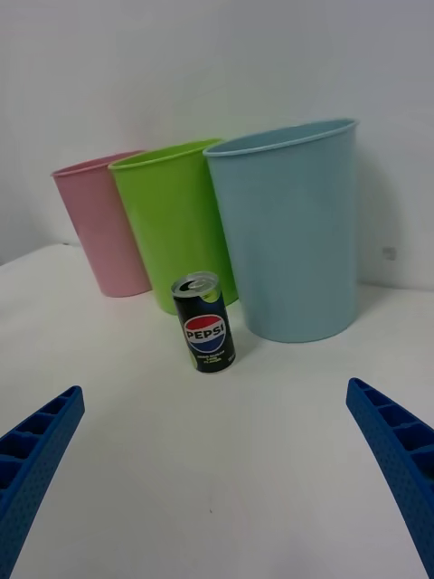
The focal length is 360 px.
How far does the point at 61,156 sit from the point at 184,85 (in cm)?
40.5

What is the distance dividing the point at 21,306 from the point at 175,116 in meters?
0.471

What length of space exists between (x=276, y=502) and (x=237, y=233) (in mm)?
251

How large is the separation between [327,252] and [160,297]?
271 mm

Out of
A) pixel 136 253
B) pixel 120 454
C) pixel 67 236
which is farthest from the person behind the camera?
pixel 67 236

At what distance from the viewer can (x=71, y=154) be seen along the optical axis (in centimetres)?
76.1

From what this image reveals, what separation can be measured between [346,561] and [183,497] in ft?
0.402

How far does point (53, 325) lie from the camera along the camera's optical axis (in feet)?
1.969

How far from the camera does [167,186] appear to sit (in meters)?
0.431

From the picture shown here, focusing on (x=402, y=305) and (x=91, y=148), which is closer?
(x=402, y=305)

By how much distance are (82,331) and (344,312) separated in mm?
389

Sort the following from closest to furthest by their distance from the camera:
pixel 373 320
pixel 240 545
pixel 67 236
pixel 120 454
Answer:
pixel 240 545
pixel 120 454
pixel 373 320
pixel 67 236

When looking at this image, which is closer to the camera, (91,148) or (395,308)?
(395,308)

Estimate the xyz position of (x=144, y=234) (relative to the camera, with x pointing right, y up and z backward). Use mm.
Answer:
(-94, 78, -485)

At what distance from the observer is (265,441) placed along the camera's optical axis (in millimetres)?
308

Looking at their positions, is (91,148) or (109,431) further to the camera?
(91,148)

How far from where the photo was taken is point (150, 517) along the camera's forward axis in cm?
27.0

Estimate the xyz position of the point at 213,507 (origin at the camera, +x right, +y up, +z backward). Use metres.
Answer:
(0.000, -0.163, -0.267)

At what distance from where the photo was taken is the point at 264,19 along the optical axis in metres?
0.413

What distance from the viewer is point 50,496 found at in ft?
1.002

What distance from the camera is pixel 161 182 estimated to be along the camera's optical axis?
0.428m

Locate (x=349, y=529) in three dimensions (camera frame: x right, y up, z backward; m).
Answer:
(0.091, -0.158, -0.234)

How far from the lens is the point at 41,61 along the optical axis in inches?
26.73
